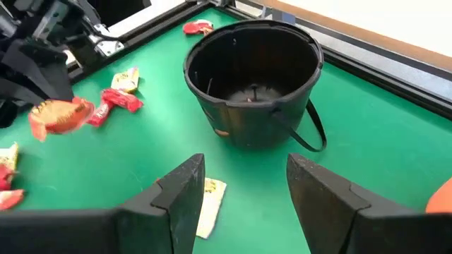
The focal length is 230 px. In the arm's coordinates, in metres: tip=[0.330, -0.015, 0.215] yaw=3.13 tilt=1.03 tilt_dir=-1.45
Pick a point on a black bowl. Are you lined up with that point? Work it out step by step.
Black bowl: pixel (253, 81)
Where the gripper would land, going straight down: (270, 246)
Error right in the image ≈ 0.000 m
Error up in the image ≈ 0.266 m
Image right, in the arm's axes = (cos(yaw), sin(yaw)) = (cos(3.13), sin(3.13)) = (-1.000, 0.012)
Image up, in the arm's axes = (-sin(yaw), cos(yaw)) = (-0.012, -1.000)
Move = error right × image right + error up × image up = 0.000 × (-1.000, 0.012) + 0.266 × (-0.012, -1.000) = (-0.003, -0.266) m
Goal = tip + move = (0.330, -0.015) + (-0.003, -0.266) = (0.327, -0.281) m
Length of the move = √((-0.003)² + (-0.266)²) = 0.266 m
Lined up (within 0.02 m)? 0.266 ≥ 0.02, so no
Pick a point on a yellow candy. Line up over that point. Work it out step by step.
Yellow candy: pixel (210, 201)
Where the gripper would land, going straight down: (270, 246)
Error right in the image ≈ -0.077 m
Error up in the image ≈ 0.057 m
Image right, in the arm's axes = (cos(yaw), sin(yaw)) = (cos(3.13), sin(3.13)) = (-1.000, 0.012)
Image up, in the arm's axes = (-sin(yaw), cos(yaw)) = (-0.012, -1.000)
Move = error right × image right + error up × image up = -0.077 × (-1.000, 0.012) + 0.057 × (-0.012, -1.000) = (0.076, -0.058) m
Goal = tip + move = (0.330, -0.015) + (0.076, -0.058) = (0.406, -0.073) m
Length of the move = √(0.076² + (-0.058)²) = 0.096 m
Lined up before moving (within 0.02 m)? 0.096 ≥ 0.02, so no
